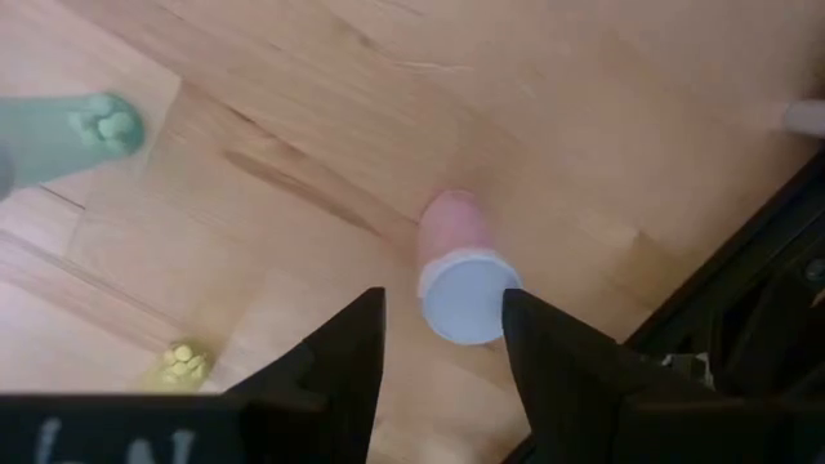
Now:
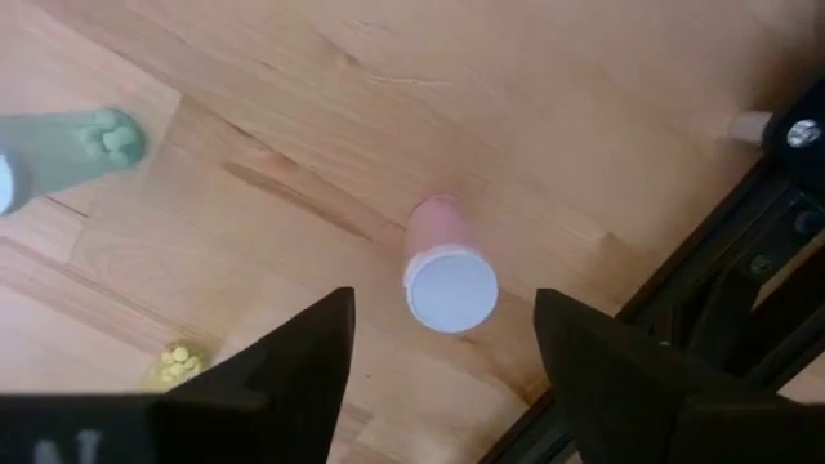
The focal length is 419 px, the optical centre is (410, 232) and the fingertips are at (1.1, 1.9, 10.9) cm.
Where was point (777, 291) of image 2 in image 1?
out of view
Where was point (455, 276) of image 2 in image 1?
[475, 284]
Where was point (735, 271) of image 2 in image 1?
[789, 275]
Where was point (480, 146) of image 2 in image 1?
[503, 137]
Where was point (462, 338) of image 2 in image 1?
[482, 345]
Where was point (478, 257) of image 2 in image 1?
[500, 260]
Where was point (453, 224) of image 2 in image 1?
[471, 223]
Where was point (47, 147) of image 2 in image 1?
[40, 134]
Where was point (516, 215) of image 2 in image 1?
[539, 212]
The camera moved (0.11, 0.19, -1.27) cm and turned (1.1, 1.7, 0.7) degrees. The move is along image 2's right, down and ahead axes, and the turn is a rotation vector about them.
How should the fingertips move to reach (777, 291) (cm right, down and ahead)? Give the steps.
Same point in image 1: out of view, so can't triangulate
Estimated depth ~ 18.3 cm
Right of the camera ~ 16.3 cm
Down from the camera ~ 2.6 cm
From the fingertips = (right, down, depth) - fingertips = (16.3, 2.6, 18.3) - (1.1, 1.9, 10.9) = (15.2, 0.7, 7.4) cm
If I closed now, would that point be between the fingertips? no
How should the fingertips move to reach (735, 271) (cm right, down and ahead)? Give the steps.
Same point in image 1: (789, 275)
Lens distortion: small
With the camera's turn undone = (789, 275) rotated by (-1.1, -1.7, -0.7) degrees = (768, 277)
Parallax in x = 768 - 735 = 33 px
Pixels from centre = 768 - 410 = 358 px
Depth = (focal length * move right - pixels from centre * move ahead) / parallax = (419 * 0.11 - 358 * (-1.27)) / 33 = (46.09 - (-454.66)) / 33 = 500.75 / 33 = 15.2 cm
Right of the camera = (x - centre x) * depth / focal length = (735 - 410) * 15.2 / 419 = 11.8 cm
Down from the camera = (y - centre y) * depth / focal length = (271 - 232) * 15.2 / 419 = 1.4 cm
From the fingertips = (right, down, depth) - fingertips = (11.8, 1.4, 15.2) - (1.1, 1.9, 10.9) = (10.7, -0.5, 4.3) cm
If I closed now, would that point be between the fingertips? no
